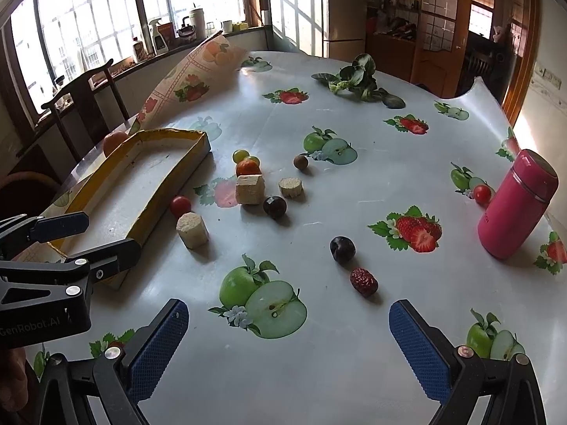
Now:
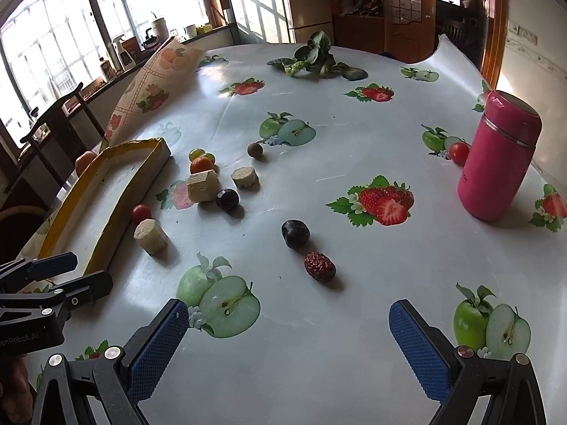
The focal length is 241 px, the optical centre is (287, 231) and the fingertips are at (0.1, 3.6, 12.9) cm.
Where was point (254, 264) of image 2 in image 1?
[301, 272]
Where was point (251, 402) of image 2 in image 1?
[293, 399]
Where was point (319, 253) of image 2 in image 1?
[365, 269]
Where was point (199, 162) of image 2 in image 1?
[247, 164]
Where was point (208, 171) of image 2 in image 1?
[258, 176]
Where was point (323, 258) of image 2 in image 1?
[368, 275]
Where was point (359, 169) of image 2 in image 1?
[396, 197]
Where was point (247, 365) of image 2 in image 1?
[291, 366]
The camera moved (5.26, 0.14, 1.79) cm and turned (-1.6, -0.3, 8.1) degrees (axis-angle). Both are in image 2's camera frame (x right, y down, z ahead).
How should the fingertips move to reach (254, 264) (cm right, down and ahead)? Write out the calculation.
Same point in image 1: (301, 272)
Lens distortion: small
Corrected for the turn = (301, 272) rotated by (1.6, 0.3, -8.1) degrees = (307, 263)
Disparity in x = 307 - 254 = 53 px
Pixels from centre = 307 - 287 = 20 px
Depth = (focal length * move right - pixels from centre * move ahead) / disparity = (241 * 5.26 - 20 * 1.79) / 53 = (1267.66 - 35.8) / 53 = 1231.86 / 53 = 23.2 cm
Right of the camera = (x - centre x) * depth / focal length = (254 - 287) * 23.2 / 241 = -3.2 cm
Down from the camera = (y - centre y) * depth / focal length = (264 - 231) * 23.2 / 241 = 3.2 cm
From the fingertips = (right, down, depth) - fingertips = (-3.2, 3.2, 23.2) - (0.1, 3.6, 12.9) = (-3.3, -0.4, 10.3) cm
Between the fingers? no
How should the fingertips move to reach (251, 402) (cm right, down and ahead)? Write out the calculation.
Same point in image 1: (293, 399)
Lens distortion: too large to triangulate
Estimated depth ≈ 14.7 cm
Right of the camera ≈ -2.8 cm
Down from the camera ≈ 12.8 cm
From the fingertips = (right, down, depth) - fingertips = (-2.8, 12.8, 14.7) - (0.1, 3.6, 12.9) = (-2.9, 9.2, 1.8) cm
Between the fingers? no
